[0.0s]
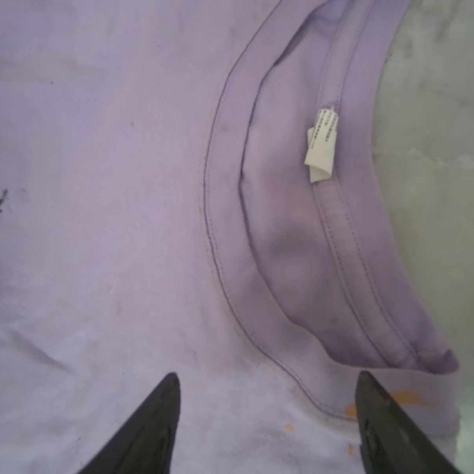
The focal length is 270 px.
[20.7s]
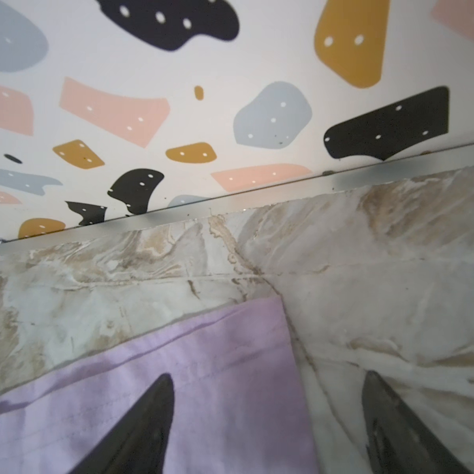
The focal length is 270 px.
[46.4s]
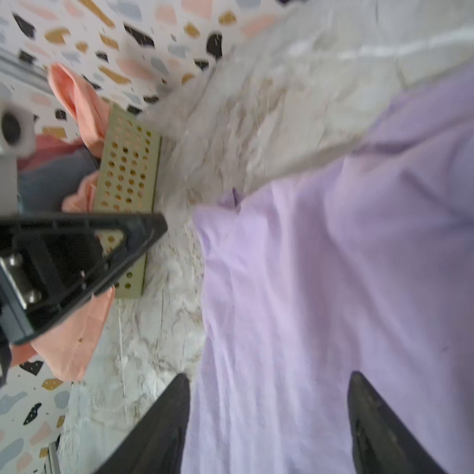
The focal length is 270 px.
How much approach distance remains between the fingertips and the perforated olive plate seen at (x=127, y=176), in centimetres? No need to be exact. 34 centimeters
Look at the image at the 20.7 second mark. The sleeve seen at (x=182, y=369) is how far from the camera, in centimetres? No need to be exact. 12 centimeters
